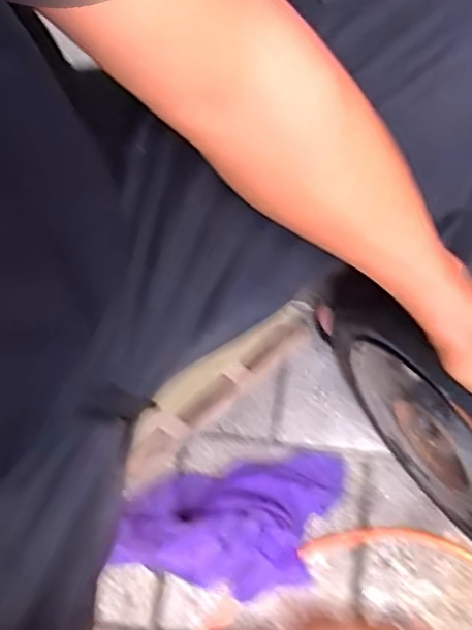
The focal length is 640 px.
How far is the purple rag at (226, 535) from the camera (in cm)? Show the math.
Edge pixels: (125, 505), (333, 505)
Real size ≈ 26.1 cm
Apparent size = 333 − 125 = 208 px
Depth = focal length × real size ÷ apparent size = 640 × 26.1 ÷ 208 = 80.3 cm
